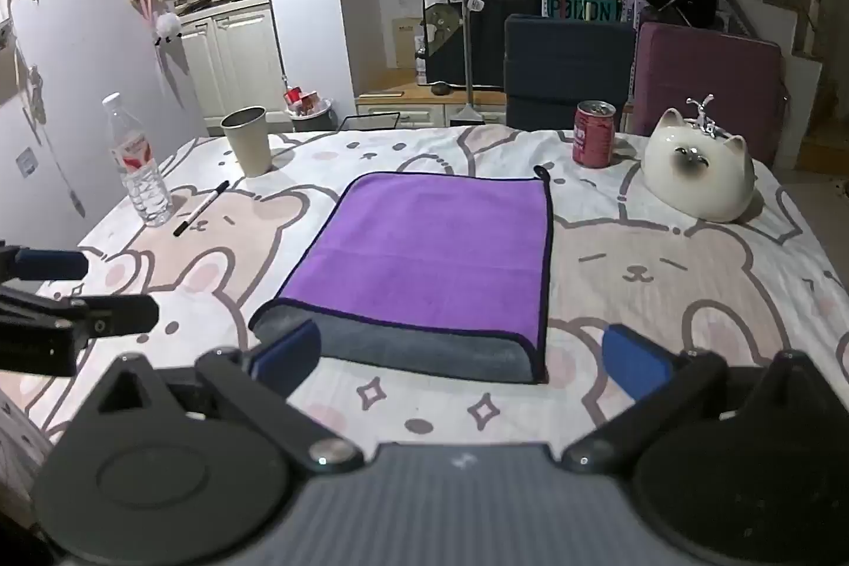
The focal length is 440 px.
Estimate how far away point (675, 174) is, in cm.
53.4
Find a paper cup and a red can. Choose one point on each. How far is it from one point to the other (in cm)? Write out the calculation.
Paper cup: at (244, 127), depth ~ 62.1 cm
Red can: at (594, 124), depth ~ 60.9 cm
Difference across the image ~ 53.9 cm
Depth difference = 62.1 - 60.9 = 1.2 cm
Distance = sqrt(difference across the image**2 + depth difference**2) = sqrt(53.9**2 + 1.2**2) = 53.9 cm
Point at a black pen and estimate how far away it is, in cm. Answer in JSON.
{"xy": [221, 185], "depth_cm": 66.2}
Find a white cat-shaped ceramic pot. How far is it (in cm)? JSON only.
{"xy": [695, 172], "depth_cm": 51.1}
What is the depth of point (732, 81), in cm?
165.2
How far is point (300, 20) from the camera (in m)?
2.061
